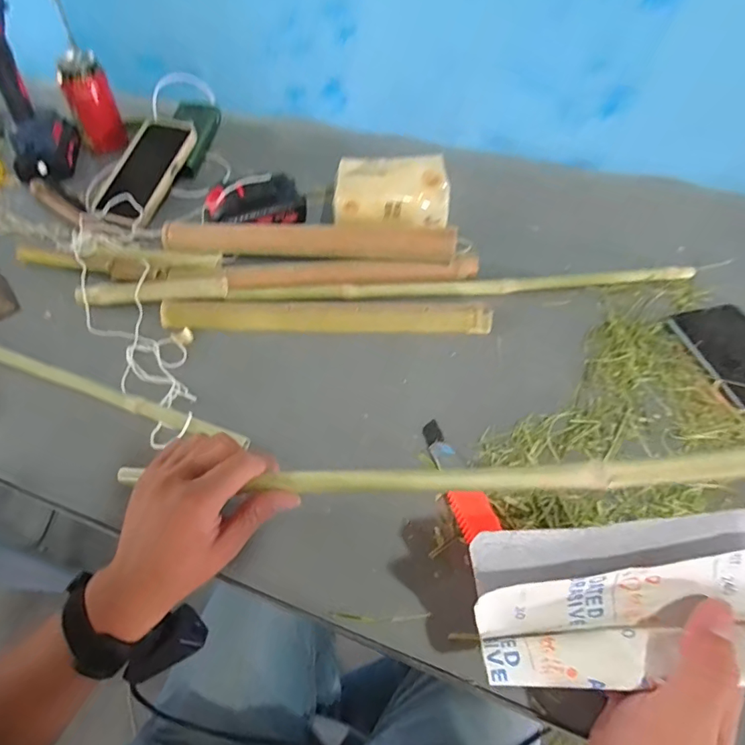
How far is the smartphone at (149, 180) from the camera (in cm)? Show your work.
Opposite edges: (179, 121), (114, 222)
Physical size across the line of sight ≈ 16.1 cm
Apparent size = √((179 − 114)² + (222 − 121)²) = 120 px
Focal length ≈ 480 px
Distance from the camera = focal length × physical size ÷ apparent size = 480 × 16.1 ÷ 120 = 64.4 cm
